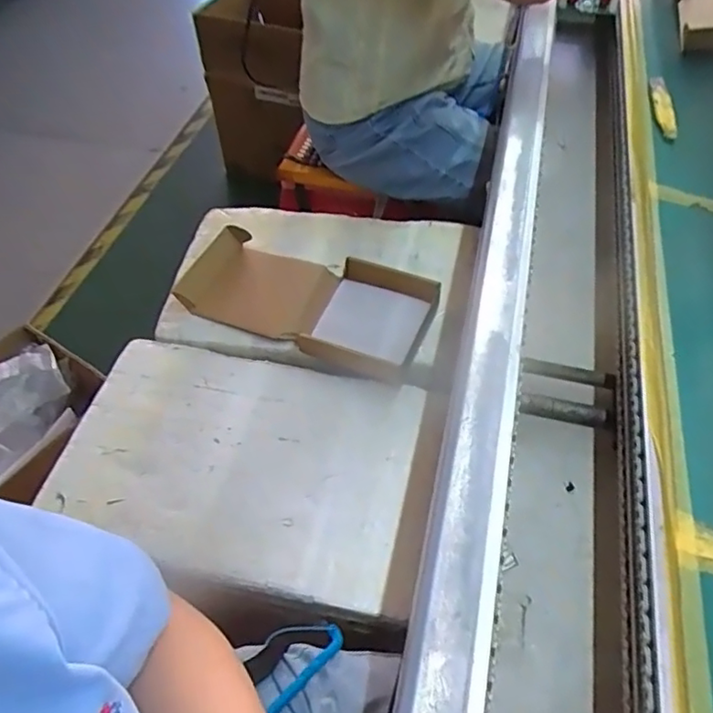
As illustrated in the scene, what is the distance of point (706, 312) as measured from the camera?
498 millimetres

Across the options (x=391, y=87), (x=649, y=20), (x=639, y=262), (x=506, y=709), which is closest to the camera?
(x=506, y=709)

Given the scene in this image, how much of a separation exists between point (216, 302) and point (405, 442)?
1.288 feet

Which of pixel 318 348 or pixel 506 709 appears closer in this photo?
pixel 506 709

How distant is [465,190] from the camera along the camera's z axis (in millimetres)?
1005

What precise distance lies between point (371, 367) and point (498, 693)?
43.5 cm

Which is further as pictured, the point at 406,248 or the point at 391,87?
the point at 391,87

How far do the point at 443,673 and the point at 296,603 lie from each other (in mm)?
303

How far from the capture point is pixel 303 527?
646 mm

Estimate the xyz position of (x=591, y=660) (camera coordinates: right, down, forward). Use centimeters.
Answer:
(18.2, 23.5, 44.7)

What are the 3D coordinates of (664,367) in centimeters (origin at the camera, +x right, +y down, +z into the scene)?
(24.7, 0.9, 46.6)

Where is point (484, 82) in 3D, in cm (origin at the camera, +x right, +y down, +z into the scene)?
(25.6, -54.9, 116.2)

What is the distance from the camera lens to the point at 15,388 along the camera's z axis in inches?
37.69

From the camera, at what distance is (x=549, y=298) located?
0.719 m

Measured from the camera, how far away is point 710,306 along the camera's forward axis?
1.643 feet

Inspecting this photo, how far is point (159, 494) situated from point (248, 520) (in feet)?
0.371

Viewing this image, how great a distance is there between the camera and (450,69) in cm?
104.0

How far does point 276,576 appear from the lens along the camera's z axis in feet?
2.008

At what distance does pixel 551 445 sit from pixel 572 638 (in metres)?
0.165

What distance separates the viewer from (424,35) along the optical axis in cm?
92.1

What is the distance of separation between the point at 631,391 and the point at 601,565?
0.488ft

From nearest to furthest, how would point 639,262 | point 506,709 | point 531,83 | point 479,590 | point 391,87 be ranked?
1. point 479,590
2. point 506,709
3. point 639,262
4. point 531,83
5. point 391,87

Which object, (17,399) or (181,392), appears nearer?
(181,392)
